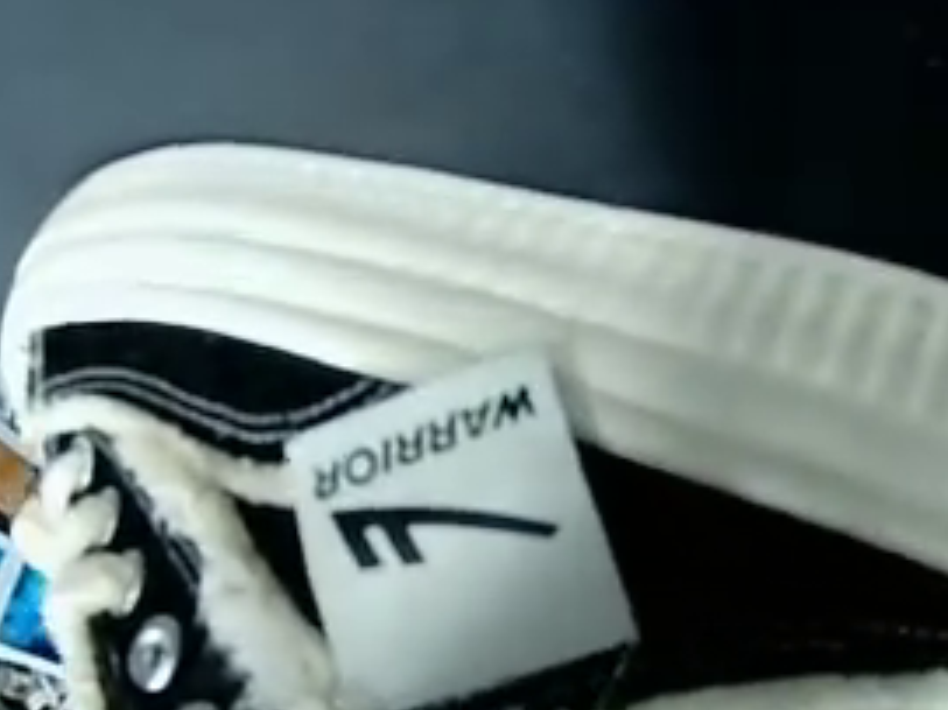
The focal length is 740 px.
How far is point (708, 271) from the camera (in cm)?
8.4
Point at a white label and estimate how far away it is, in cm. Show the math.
Position in the image: (449, 522)
Edge pixels: (405, 391), (498, 685)
Size in the image = sqrt((498 - 405)**2 + (685 - 391)**2) = 308 px
True size ~ 3.6 cm
Distance = focal length * true size / size in the image = 740 * 3.6 / 308 = 8.6 cm
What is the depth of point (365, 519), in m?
0.086
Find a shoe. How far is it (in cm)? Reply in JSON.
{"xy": [869, 480], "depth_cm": 7.6}
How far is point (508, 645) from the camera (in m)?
0.079
